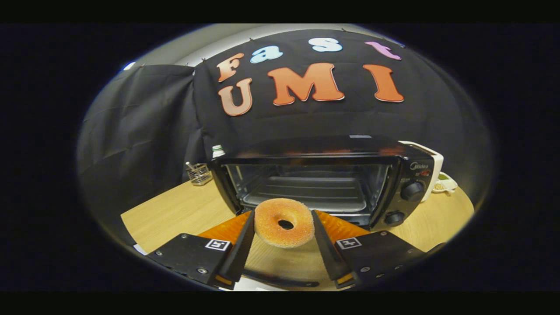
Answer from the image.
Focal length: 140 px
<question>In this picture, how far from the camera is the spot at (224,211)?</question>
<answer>34.5 centimeters.</answer>
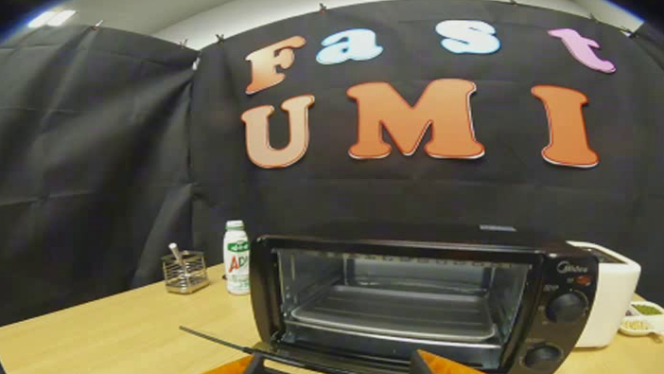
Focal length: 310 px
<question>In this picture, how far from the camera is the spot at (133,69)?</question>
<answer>95.7 centimeters.</answer>
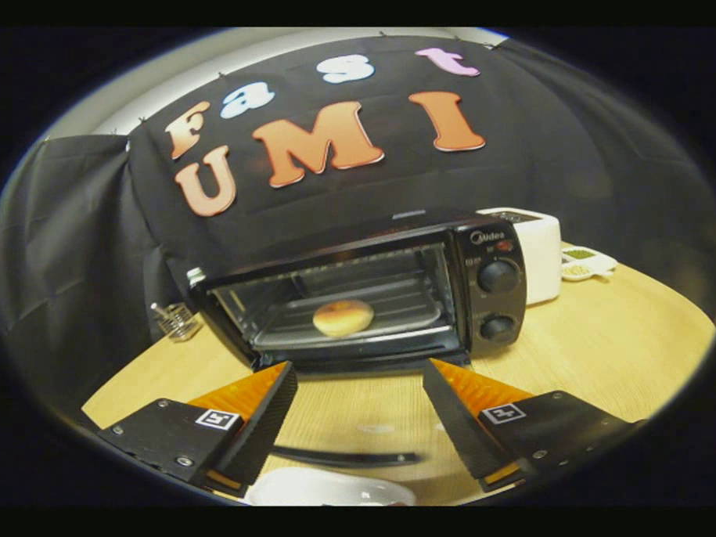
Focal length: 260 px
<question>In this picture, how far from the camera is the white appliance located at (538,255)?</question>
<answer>27.4 centimeters.</answer>
